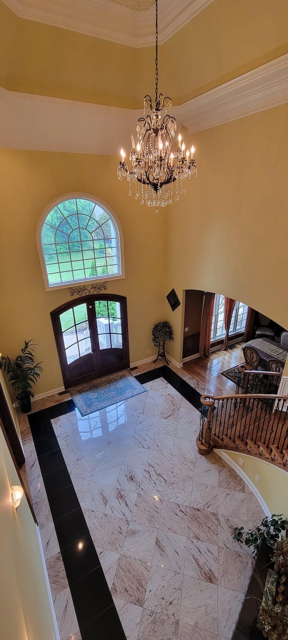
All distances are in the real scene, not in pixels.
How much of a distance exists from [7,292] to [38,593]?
4.40 metres

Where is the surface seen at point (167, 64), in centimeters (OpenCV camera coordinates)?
(33, -360, 393)

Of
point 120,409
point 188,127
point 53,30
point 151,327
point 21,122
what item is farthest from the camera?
point 151,327

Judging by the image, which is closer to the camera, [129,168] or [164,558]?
[164,558]

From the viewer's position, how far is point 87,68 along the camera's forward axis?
145 inches

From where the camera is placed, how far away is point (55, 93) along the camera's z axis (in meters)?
3.82

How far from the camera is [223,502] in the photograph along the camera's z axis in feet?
13.9

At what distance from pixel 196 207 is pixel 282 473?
4.77 metres

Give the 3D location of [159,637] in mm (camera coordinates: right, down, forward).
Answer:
(160, 3371, 2959)

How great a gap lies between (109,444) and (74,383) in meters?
2.02

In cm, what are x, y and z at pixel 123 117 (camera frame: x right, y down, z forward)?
(-34, -332, 456)

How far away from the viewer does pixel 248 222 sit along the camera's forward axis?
4.54 m

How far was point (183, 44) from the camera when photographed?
3578mm

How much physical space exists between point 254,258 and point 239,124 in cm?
203

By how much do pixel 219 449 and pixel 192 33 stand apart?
606cm

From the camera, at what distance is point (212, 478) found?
4.58 metres

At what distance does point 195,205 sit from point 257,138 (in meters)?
1.71

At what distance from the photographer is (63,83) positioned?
12.4 feet

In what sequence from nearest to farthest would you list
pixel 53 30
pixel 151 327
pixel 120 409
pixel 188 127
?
pixel 53 30
pixel 188 127
pixel 120 409
pixel 151 327

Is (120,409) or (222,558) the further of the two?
(120,409)

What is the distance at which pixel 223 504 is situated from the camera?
420 centimetres

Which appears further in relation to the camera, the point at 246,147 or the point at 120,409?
the point at 120,409

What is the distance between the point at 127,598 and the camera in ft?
10.6
